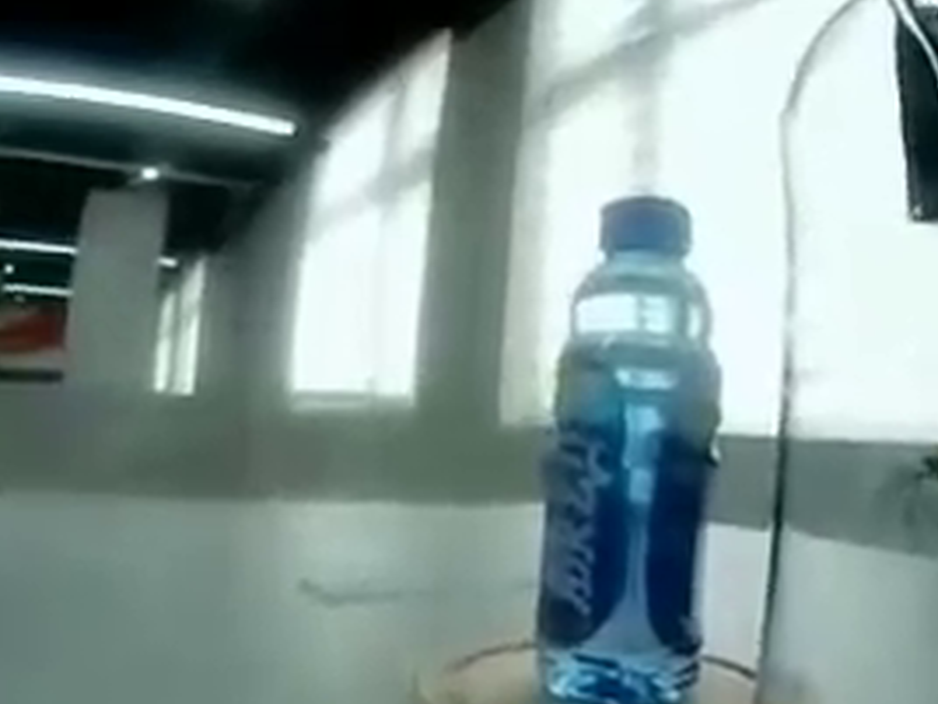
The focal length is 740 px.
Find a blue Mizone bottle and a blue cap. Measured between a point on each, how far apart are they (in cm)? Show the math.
Blue Mizone bottle: pixel (638, 373), depth ≈ 28.1 cm
Blue cap: pixel (638, 222), depth ≈ 29.5 cm
Gap in the image plane ≈ 6.5 cm
Depth gap = 29.5 - 28.1 = 1.4 cm
Straight-line distance = √(gap in the image plane² + depth gap²) = √(6.5² + 1.4²) = 6.6 cm
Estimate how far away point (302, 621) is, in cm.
45.0
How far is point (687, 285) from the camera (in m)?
0.290
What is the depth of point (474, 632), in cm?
45.8
